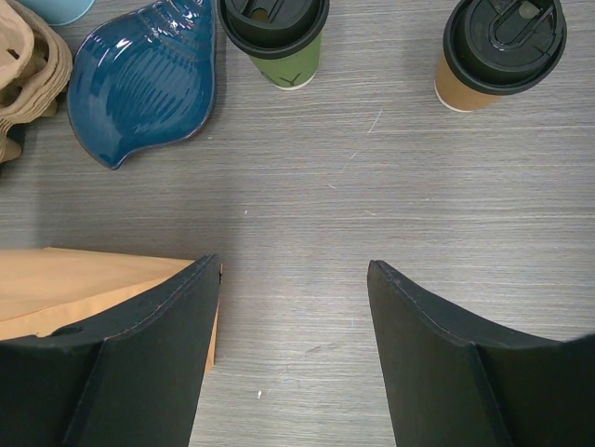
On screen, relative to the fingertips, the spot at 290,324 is lower.
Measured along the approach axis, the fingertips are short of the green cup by 201 millimetres.
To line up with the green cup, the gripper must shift left.
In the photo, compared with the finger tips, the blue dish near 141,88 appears higher.
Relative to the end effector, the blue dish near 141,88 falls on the left.
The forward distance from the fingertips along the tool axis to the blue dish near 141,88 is 281 millimetres.
